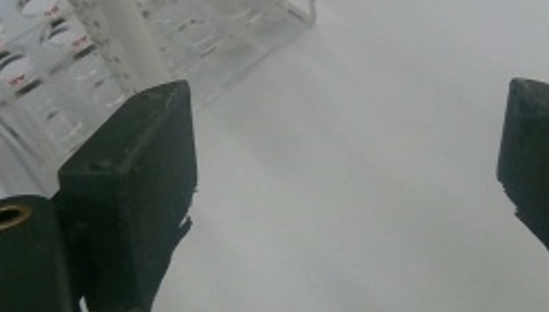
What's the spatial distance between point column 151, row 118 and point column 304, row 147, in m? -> 0.142
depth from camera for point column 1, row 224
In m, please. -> 0.070
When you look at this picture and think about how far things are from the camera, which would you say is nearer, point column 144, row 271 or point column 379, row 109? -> point column 144, row 271
